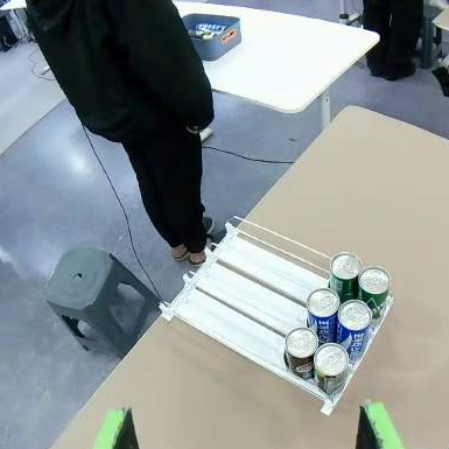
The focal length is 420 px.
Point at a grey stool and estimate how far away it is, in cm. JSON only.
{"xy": [86, 279], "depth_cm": 150.0}
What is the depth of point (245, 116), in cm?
253.2
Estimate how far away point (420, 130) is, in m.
1.00
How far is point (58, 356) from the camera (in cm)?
183.8
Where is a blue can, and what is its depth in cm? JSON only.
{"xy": [353, 317], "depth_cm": 61.7}
